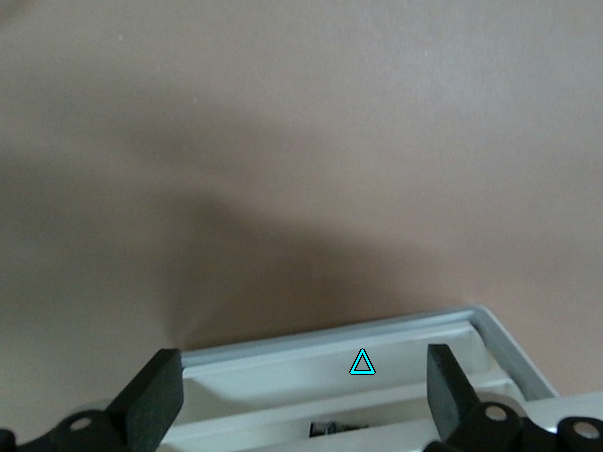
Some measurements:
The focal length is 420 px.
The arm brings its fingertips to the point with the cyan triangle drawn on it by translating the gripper 35 millimeters right, 88 millimeters down and 174 millimeters forward.
